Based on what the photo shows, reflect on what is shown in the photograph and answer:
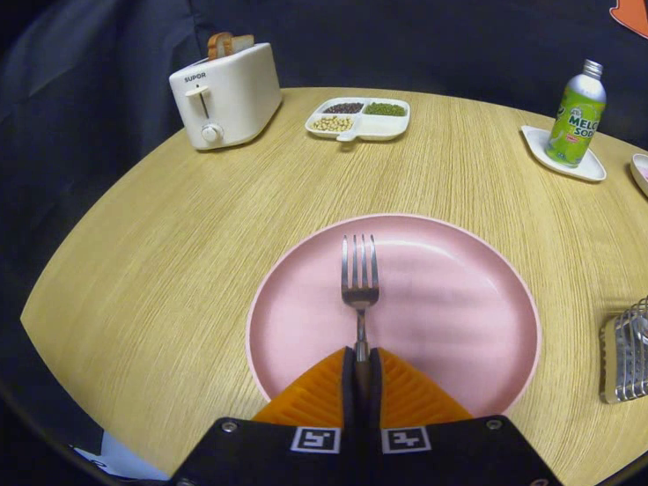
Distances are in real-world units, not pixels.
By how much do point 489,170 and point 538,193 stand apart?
72 mm

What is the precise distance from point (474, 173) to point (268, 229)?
25.2cm

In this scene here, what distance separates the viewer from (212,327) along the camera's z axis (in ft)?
0.69

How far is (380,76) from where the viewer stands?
57.3 cm

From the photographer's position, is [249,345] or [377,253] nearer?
[249,345]

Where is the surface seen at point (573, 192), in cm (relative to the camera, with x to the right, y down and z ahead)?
(32.4, -7.6, 26.8)

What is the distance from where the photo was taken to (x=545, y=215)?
0.25m

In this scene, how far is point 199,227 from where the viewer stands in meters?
0.29

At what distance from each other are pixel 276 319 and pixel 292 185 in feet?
0.61

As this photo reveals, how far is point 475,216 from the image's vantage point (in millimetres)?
260

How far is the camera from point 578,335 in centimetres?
15.5

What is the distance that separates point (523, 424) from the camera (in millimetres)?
120

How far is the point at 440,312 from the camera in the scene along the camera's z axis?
0.625ft

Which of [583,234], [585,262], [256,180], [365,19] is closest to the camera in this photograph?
[585,262]

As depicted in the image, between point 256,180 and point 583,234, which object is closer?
point 583,234

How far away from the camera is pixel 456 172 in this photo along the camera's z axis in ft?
1.03

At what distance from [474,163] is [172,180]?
416mm

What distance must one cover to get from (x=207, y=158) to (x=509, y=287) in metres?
0.42

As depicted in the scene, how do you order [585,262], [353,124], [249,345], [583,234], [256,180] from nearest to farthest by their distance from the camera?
[249,345], [585,262], [583,234], [256,180], [353,124]

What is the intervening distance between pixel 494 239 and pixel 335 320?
0.17 m

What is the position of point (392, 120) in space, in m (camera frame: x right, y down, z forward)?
(0.098, -0.213, 0.389)

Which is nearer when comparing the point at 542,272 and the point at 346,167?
the point at 542,272

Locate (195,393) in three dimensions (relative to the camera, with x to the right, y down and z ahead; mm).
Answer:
(-100, 127, 170)
